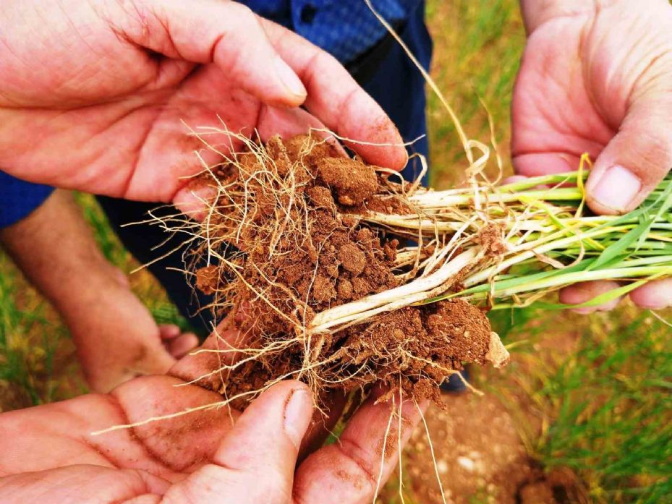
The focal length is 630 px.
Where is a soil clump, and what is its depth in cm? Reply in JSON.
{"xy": [320, 277], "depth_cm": 21.5}
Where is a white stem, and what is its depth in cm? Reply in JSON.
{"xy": [393, 294], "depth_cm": 21.8}
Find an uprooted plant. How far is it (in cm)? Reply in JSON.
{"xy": [391, 264], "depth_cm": 23.1}
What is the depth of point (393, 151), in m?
0.233
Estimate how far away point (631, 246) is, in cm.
23.4
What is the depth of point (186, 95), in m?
0.253
